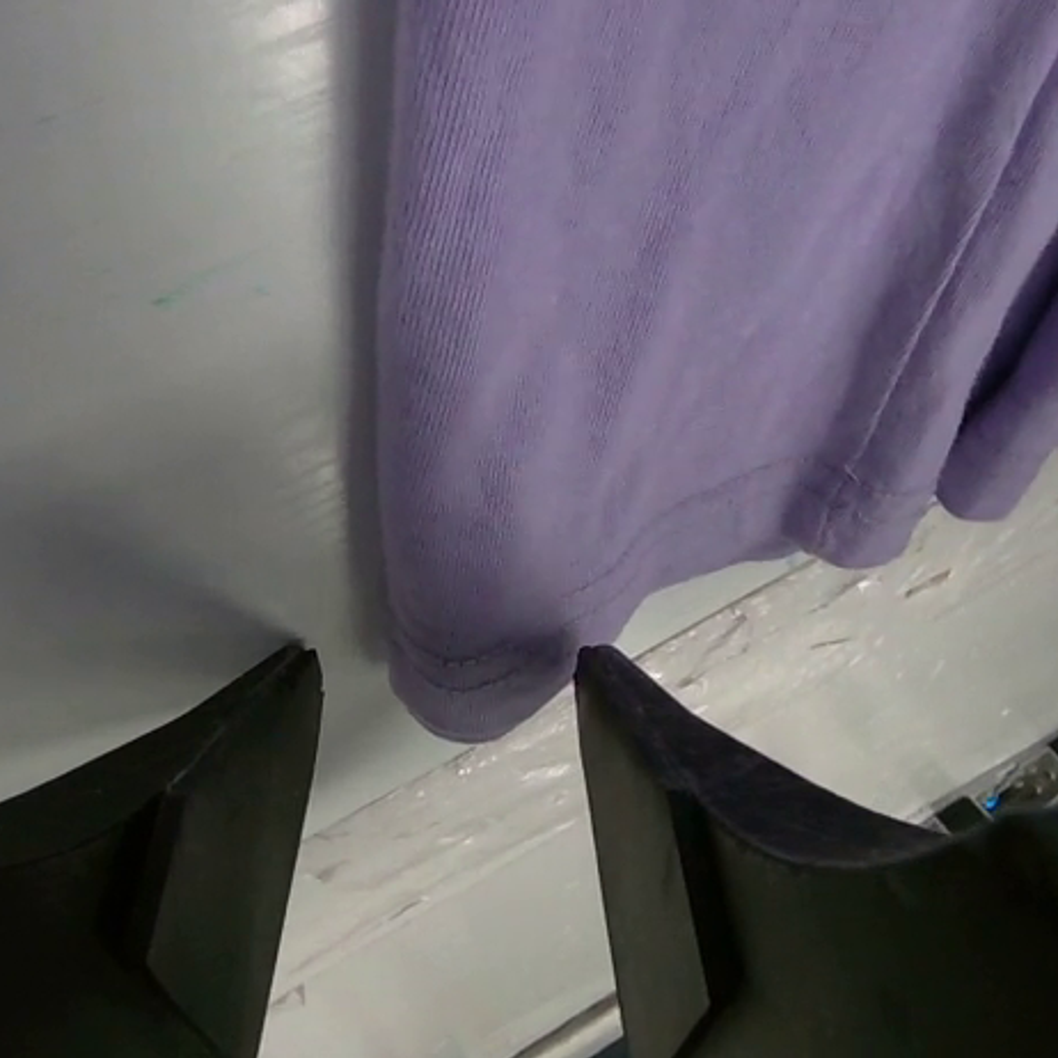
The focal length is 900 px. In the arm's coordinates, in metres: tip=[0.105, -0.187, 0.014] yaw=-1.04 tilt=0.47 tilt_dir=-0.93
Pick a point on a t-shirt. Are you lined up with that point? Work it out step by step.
T-shirt: at (756, 275)
Spot straight below the gripper: (440, 659)
Gap right in the picture ≈ 0.054 m
Gap up in the picture ≈ 0.054 m
Picture right, in the arm's axes = (cos(yaw), sin(yaw)) = (cos(-1.04), sin(-1.04)) = (0.506, -0.862)
Picture up, in the arm's axes = (-sin(yaw), cos(yaw)) = (0.862, 0.506)
Move = gap right × picture right + gap up × picture up = 0.054 × (0.506, -0.862) + 0.054 × (0.862, 0.506) = (0.074, -0.019) m
Goal = tip + move = (0.105, -0.187) + (0.074, -0.019) = (0.179, -0.206) m
Distance to move = √(0.074² + (-0.019)²) = 0.076 m
Lined up (within 0.02 m)? 0.076 ≥ 0.02, so no
